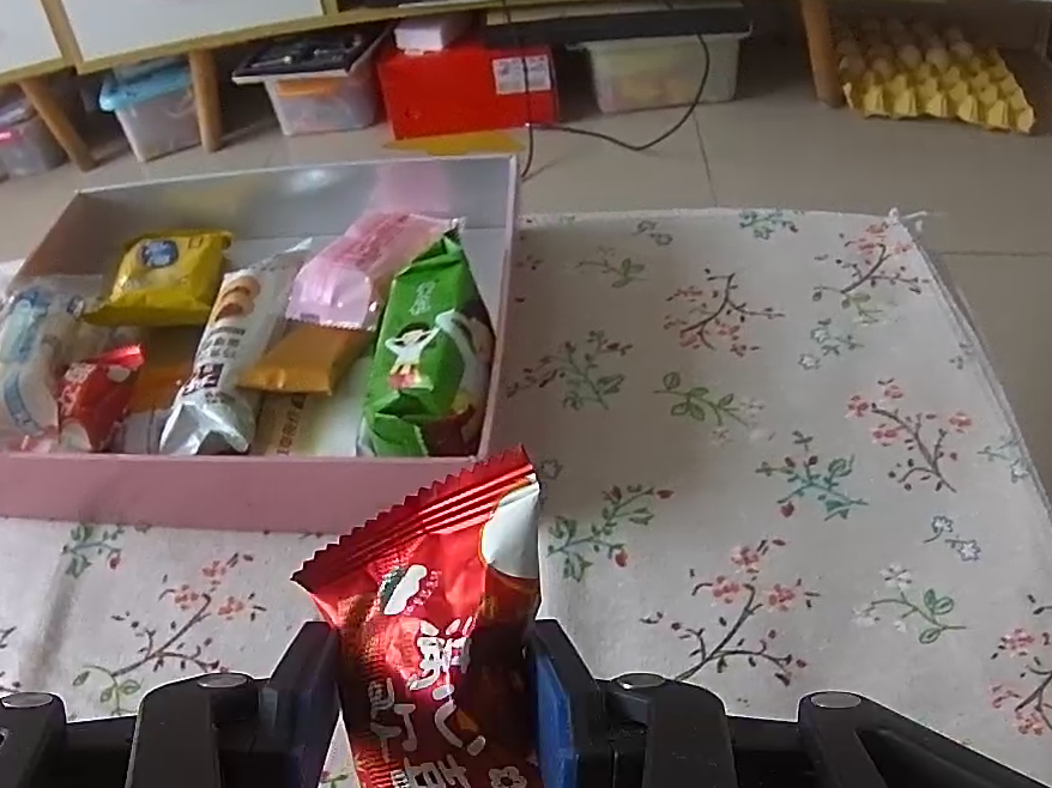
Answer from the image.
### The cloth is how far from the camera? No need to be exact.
31 cm

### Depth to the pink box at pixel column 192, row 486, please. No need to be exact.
32 cm

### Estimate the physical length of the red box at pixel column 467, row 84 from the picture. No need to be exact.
22 cm

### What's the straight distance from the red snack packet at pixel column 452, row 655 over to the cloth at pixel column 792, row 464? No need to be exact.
24 cm

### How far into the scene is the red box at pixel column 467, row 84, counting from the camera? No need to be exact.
105 cm

